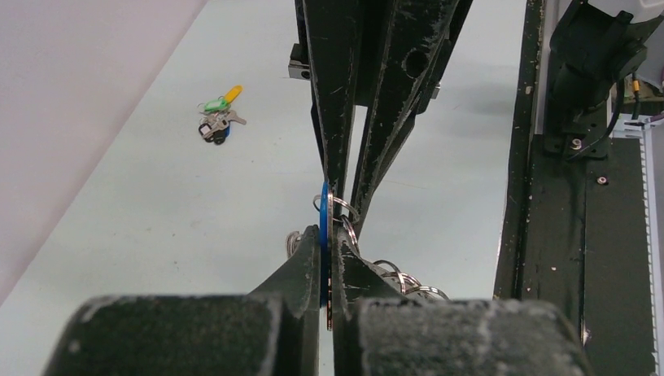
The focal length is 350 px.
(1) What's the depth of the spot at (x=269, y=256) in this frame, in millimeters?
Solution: about 485 millimeters
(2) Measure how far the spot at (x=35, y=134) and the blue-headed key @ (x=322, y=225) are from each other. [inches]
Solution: about 25.9 inches
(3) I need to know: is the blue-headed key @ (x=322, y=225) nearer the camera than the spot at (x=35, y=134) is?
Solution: yes
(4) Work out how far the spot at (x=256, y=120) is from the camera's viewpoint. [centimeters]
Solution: about 61.8 centimeters
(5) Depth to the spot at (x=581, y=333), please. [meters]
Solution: about 0.355 meters
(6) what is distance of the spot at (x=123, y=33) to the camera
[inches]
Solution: about 26.6 inches
